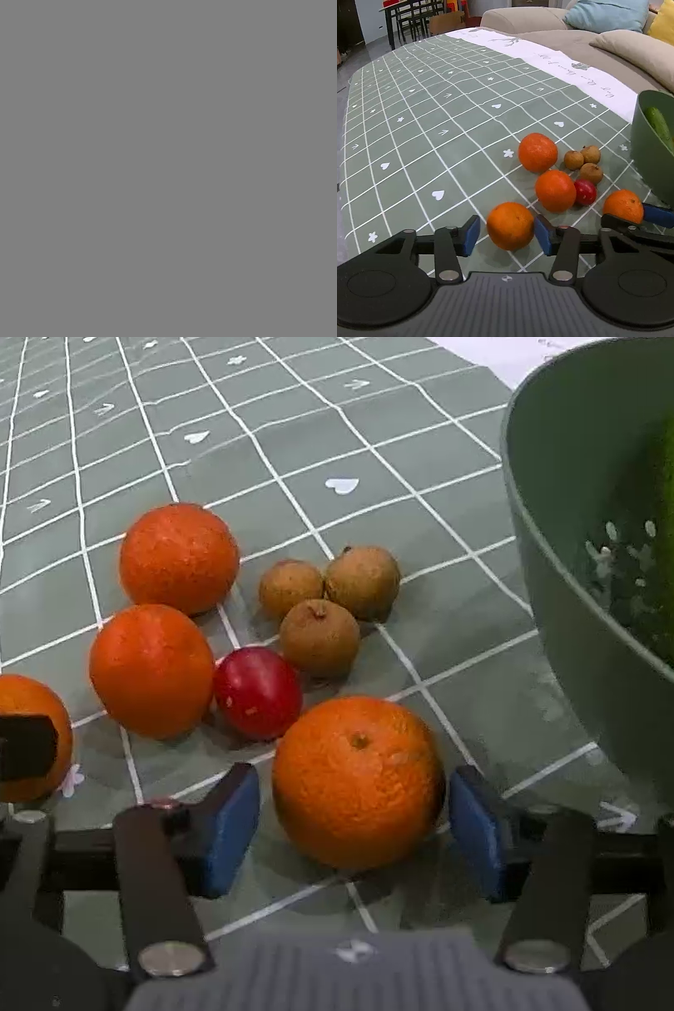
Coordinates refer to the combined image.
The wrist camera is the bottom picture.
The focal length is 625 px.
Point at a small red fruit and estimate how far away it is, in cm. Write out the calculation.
Position in the image: (257, 692)
Edges: (257, 646), (257, 741)
Apparent size = 741 - 646 = 95 px
Actual size ≈ 2.9 cm
Distance = focal length × actual size / apparent size = 625 × 2.9 / 95 = 19.1 cm
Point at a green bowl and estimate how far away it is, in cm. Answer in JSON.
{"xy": [557, 569], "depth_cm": 11.8}
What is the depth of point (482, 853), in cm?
10.2
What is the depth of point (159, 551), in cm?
20.8
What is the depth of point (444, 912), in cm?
15.0
